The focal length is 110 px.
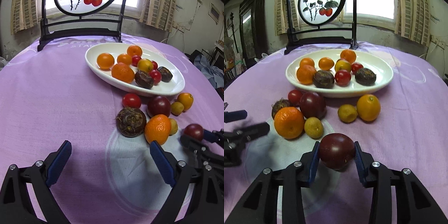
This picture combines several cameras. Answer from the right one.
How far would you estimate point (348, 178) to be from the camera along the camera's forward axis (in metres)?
0.103

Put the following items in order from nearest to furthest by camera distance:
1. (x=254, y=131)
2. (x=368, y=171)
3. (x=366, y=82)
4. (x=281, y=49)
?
1. (x=368, y=171)
2. (x=254, y=131)
3. (x=366, y=82)
4. (x=281, y=49)

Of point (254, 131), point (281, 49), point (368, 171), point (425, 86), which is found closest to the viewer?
point (368, 171)

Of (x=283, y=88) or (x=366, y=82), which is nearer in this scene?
(x=366, y=82)

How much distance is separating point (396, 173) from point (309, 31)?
1.963 ft

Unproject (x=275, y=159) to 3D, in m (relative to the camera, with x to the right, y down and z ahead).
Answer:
(-0.083, 0.063, 0.118)

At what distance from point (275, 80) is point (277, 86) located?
48 mm

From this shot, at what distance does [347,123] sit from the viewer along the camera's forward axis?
156mm

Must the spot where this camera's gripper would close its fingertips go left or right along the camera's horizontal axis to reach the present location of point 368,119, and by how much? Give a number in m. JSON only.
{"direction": "right", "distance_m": 0.043}

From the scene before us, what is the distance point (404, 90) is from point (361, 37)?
955mm

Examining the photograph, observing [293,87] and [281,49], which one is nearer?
[293,87]

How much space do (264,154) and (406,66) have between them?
0.465 meters

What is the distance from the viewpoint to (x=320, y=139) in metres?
0.140

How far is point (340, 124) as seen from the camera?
15.6cm

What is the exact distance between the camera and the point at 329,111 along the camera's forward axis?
0.173 m

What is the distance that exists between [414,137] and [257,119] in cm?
28.2

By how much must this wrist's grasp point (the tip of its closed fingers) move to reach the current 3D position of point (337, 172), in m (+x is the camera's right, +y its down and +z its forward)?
(-0.001, 0.027, -0.019)

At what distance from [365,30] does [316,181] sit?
1.150 meters

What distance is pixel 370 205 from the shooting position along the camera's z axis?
7.8cm

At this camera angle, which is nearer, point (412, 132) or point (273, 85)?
point (412, 132)

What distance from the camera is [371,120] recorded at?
5.84 inches

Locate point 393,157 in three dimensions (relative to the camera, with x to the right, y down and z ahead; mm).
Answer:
(75, 59, 116)

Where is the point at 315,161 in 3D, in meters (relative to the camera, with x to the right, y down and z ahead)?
(-0.019, 0.044, 0.087)

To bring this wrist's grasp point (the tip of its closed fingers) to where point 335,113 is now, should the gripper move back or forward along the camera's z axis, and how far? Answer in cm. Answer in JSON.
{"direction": "forward", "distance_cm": 4.3}

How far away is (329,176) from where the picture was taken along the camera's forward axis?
0.346ft

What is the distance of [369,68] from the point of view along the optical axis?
265 mm

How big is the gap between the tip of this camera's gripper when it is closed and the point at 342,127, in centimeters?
3.3
